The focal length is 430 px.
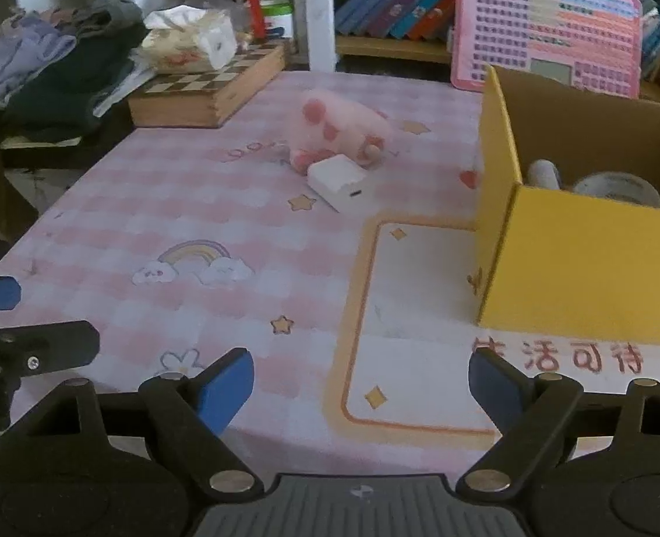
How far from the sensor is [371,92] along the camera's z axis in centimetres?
60.3

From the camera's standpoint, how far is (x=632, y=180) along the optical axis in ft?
1.033

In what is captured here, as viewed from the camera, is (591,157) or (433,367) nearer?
(433,367)

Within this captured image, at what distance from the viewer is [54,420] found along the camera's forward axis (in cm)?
6.8

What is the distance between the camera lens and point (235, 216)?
1.303ft

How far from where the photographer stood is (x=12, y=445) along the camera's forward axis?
55 mm

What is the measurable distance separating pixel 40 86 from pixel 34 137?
0.090 m

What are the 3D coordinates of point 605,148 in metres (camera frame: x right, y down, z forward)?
(0.284, -0.122, 0.372)

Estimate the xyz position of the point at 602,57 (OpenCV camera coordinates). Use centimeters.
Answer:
(42.9, -33.4, 53.2)

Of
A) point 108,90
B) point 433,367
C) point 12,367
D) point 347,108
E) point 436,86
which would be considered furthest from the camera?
point 436,86

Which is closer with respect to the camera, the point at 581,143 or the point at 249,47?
the point at 581,143

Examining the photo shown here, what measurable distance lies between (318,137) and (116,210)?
223 millimetres

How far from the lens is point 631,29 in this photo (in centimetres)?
49.9

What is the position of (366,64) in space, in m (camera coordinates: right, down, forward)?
(0.061, -0.359, 0.706)

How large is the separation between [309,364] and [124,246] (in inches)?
8.55

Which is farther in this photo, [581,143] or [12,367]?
[581,143]

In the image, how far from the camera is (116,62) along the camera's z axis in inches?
22.67

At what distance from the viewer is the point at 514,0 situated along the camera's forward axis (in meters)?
0.539

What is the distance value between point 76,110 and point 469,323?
0.571 meters

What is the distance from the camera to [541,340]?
0.913 feet

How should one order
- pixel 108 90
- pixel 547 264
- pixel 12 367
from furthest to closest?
pixel 108 90, pixel 547 264, pixel 12 367

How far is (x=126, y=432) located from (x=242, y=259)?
28.0 centimetres

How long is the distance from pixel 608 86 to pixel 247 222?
0.595 meters
